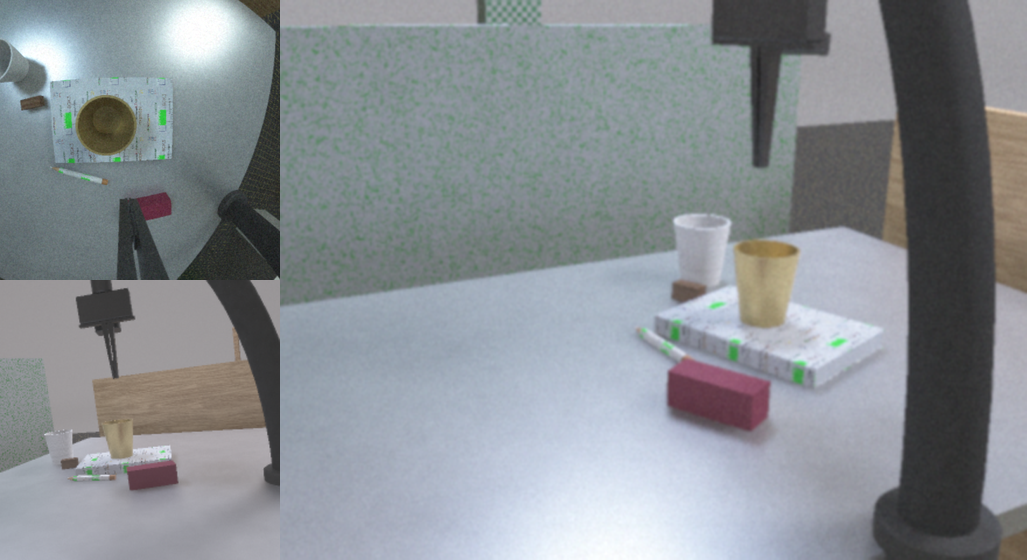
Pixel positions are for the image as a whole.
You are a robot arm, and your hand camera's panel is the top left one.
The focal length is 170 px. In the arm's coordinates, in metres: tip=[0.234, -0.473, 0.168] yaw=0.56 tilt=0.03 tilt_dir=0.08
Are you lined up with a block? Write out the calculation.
Block: pixel (155, 205)
Where the gripper would land: (116, 145)
Gap right in the picture ≈ 0.074 m
Gap up in the picture ≈ -0.119 m
Picture right, in the arm's axes = (cos(yaw), sin(yaw)) = (cos(0.56), sin(0.56)) = (0.847, 0.531)
Picture up, in the arm's axes = (-sin(yaw), cos(yaw)) = (-0.531, 0.847)
Move = gap right × picture right + gap up × picture up = 0.074 × (0.847, 0.531) + (-0.119) × (-0.531, 0.847) = (0.126, -0.061) m
New position = tip + move = (0.234, -0.473) + (0.126, -0.061) = (0.360, -0.534) m
Length of the move = √(0.126² + (-0.061)²) = 0.140 m
Lined up (within 0.02 m)? 0.140 ≥ 0.02, so no
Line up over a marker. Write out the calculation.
Marker: pixel (81, 175)
Where the gripper would land: (116, 145)
Gap right in the picture ≈ -0.066 m
Gap up in the picture ≈ -0.062 m
Picture right, in the arm's axes = (cos(yaw), sin(yaw)) = (cos(0.56), sin(0.56)) = (0.847, 0.531)
Picture up, in the arm's axes = (-sin(yaw), cos(yaw)) = (-0.531, 0.847)
Move = gap right × picture right + gap up × picture up = -0.066 × (0.847, 0.531) + (-0.062) × (-0.531, 0.847) = (-0.023, -0.088) m
New position = tip + move = (0.234, -0.473) + (-0.023, -0.088) = (0.211, -0.561) m
Length of the move = √((-0.023)² + (-0.088)²) = 0.091 m
Lined up already (within 0.02 m)? 0.091 ≥ 0.02, so no
